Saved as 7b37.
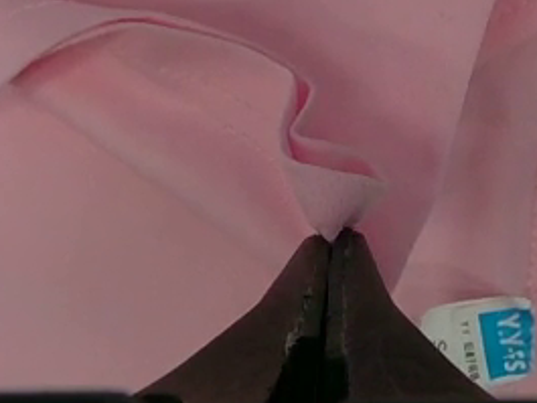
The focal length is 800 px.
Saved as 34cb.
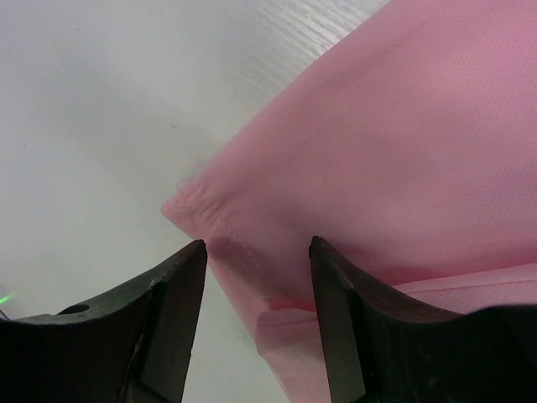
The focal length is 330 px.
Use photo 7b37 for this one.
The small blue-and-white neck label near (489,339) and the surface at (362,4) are 9 centimetres apart.
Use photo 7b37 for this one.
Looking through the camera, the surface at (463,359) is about 21 centimetres away.
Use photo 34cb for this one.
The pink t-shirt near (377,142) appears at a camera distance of 12 centimetres.
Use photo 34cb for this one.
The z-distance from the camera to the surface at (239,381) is 19 centimetres.
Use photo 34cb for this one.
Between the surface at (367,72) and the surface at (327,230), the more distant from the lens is the surface at (327,230).
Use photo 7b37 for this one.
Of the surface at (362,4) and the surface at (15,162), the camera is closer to the surface at (362,4).
